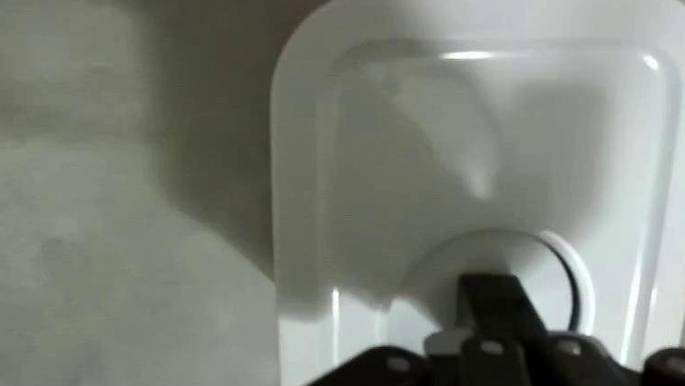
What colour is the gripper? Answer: Mostly black
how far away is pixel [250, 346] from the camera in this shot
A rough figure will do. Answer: It's roughly 34cm from the lens.
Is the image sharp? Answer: No, the image looks somewhat soft and blurry.
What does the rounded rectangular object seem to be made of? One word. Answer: Plastic
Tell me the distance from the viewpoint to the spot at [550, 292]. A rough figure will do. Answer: 18cm.
